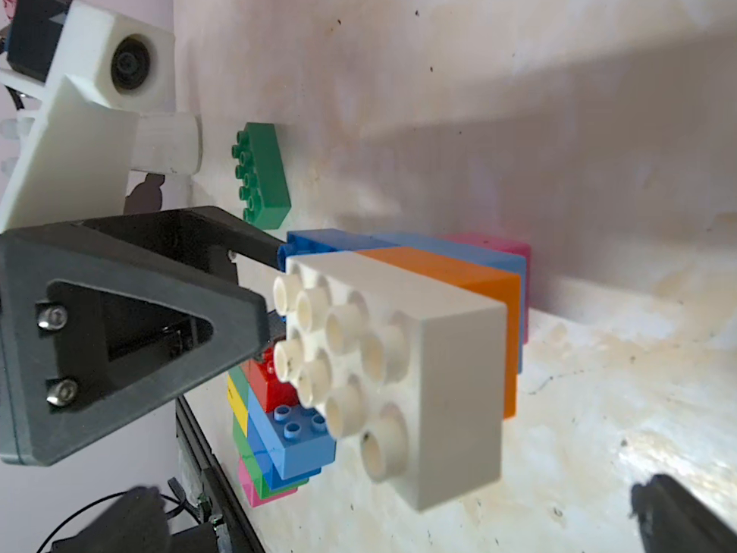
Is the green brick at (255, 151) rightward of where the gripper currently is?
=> no
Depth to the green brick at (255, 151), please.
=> 36.1 centimetres
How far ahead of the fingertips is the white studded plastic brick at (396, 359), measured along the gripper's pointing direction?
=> 1.4 centimetres
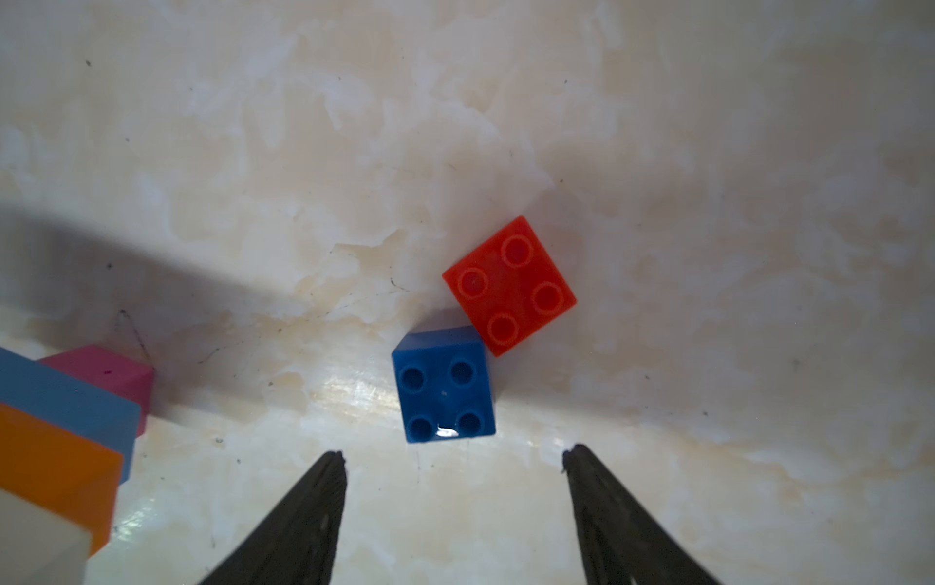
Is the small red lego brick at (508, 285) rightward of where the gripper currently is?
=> yes
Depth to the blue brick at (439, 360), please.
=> 11.1 centimetres
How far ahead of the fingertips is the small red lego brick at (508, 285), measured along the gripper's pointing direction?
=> 3.3 centimetres
